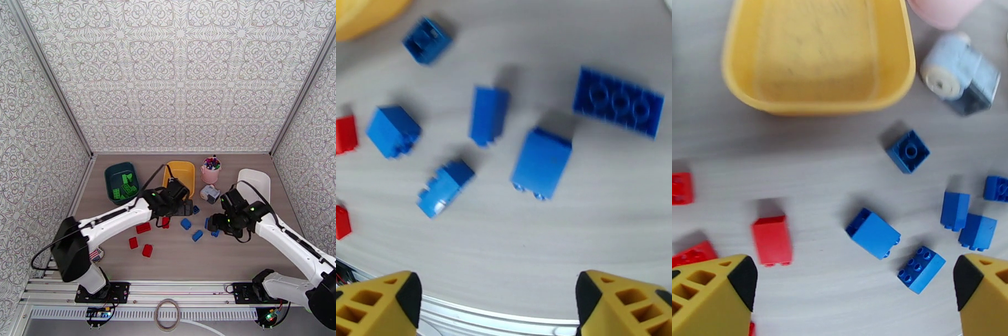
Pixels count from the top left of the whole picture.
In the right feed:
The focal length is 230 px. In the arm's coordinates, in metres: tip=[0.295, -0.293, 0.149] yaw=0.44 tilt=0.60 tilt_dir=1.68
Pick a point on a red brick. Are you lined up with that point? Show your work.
Red brick: pixel (772, 240)
Where the gripper would land if lowered vertically: (819, 224)
Offset right in the image ≈ -0.045 m
Offset up in the image ≈ -0.011 m
Image right, in the arm's axes = (cos(yaw), sin(yaw)) = (cos(0.44), sin(0.44)) = (0.905, 0.426)
Image up, in the arm's axes = (-sin(yaw), cos(yaw)) = (-0.426, 0.905)
Move = offset right × image right + offset up × image up = -0.045 × (0.905, 0.426) + (-0.011) × (-0.426, 0.905) = (-0.036, -0.029) m
Goal = tip + move = (0.295, -0.293) + (-0.036, -0.029) = (0.259, -0.322) m
Distance to move = √((-0.036)² + (-0.029)²) = 0.046 m
Lined up (within 0.02 m)? 0.046 ≥ 0.02, so no
